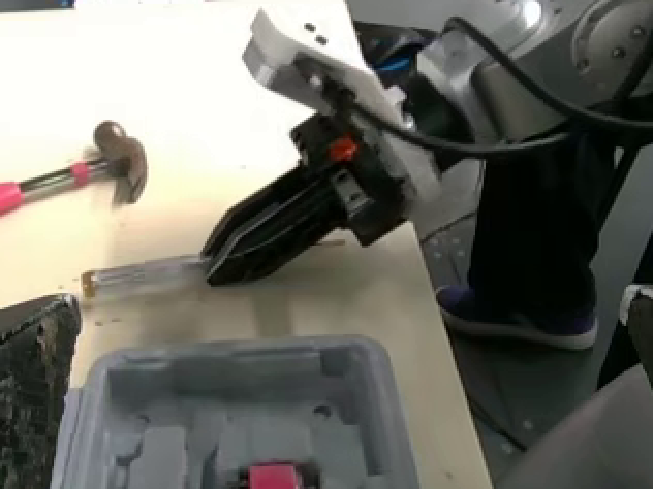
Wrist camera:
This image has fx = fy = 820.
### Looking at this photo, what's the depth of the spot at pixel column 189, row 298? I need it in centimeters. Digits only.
37.6

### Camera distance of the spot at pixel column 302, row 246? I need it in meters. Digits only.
0.380

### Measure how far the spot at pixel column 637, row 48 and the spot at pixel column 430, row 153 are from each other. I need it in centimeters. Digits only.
9.4

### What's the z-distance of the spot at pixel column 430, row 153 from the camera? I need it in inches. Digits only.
14.2

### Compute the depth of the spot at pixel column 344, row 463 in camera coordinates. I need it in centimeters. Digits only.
28.4

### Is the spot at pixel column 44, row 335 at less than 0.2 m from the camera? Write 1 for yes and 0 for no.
1

